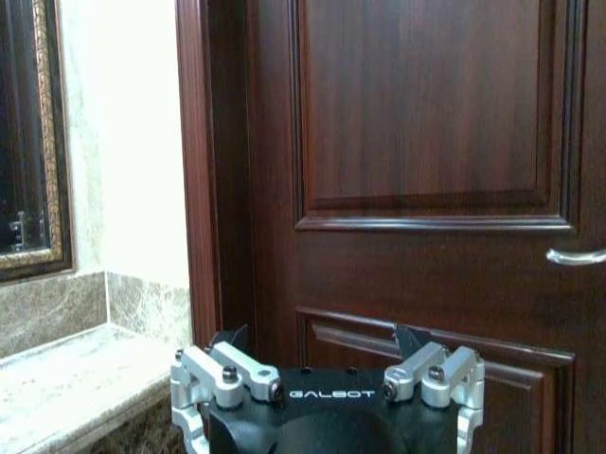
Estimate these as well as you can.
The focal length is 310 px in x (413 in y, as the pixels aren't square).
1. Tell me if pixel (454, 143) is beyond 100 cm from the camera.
no
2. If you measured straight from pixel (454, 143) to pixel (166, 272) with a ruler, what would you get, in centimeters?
63.3 cm
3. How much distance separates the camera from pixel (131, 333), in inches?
31.0 in
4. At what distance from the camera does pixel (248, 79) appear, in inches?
26.7 in
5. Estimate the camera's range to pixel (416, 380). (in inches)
5.2 in
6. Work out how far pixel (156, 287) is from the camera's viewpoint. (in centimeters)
72.5 cm
